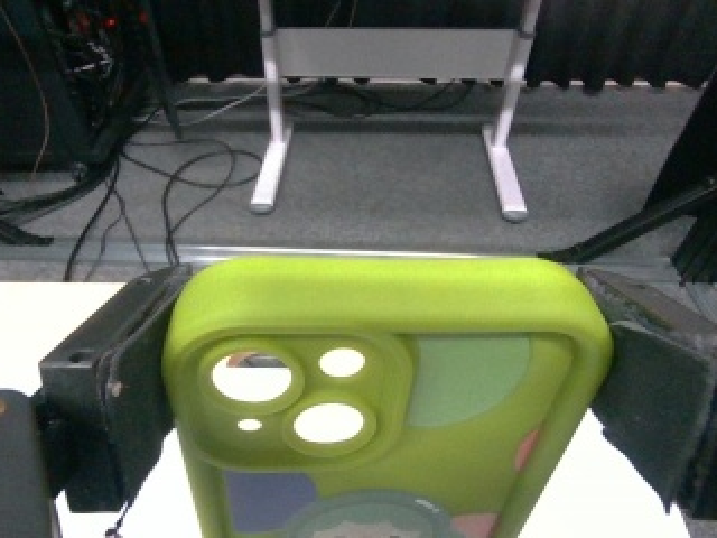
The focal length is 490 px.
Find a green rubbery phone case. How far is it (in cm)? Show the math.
Pixel: (382, 382)
Edge pixels: (171, 397), (590, 397)
Size in the image = 590 - 171 = 419 px
Real size ~ 6.9 cm
Depth = focal length * real size / size in the image = 490 * 6.9 / 419 = 8.1 cm
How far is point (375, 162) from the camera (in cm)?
165.6
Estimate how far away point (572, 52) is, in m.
1.90
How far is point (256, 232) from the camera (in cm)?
141.7
